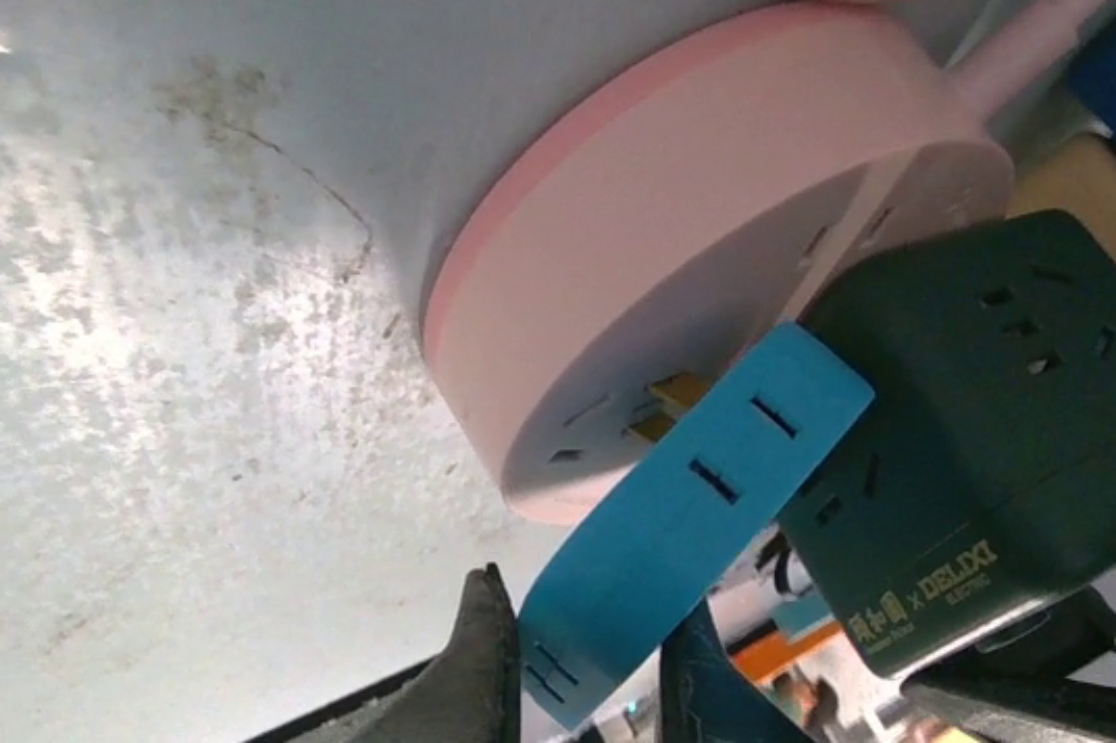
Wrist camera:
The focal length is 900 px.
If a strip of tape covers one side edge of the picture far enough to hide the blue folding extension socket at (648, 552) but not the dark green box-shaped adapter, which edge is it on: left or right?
left
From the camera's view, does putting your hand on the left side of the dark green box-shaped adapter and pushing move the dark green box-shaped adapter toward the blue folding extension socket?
no
